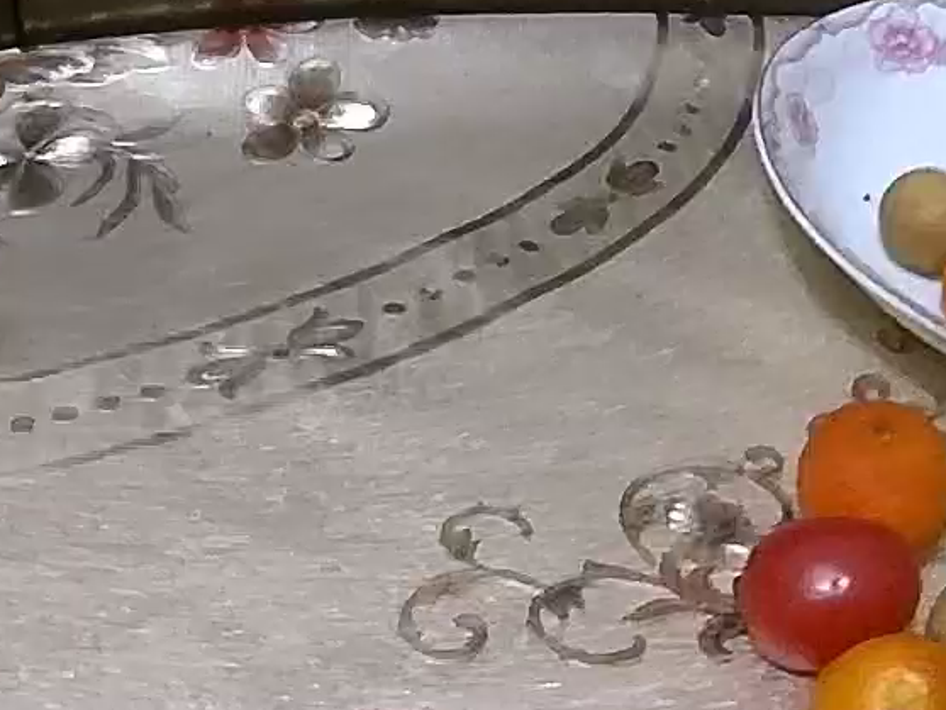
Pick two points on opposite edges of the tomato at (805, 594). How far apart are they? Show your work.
True size ≈ 3.5 cm
Edge pixels: (747, 624), (905, 543)
Size in the image = √((905 − 747)² + (624 − 543)²) = 178 px
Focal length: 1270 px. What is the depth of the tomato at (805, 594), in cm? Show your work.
Distance from the camera = focal length × true size ÷ size in the image = 1270 × 3.5 ÷ 178 = 25.0 cm
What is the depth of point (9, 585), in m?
0.250
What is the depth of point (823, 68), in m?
0.337
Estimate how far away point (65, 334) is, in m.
0.297
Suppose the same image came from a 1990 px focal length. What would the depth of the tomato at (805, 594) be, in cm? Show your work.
Distance from the camera = focal length × true size ÷ size in the image = 1990 × 3.5 ÷ 178 = 39.1 cm
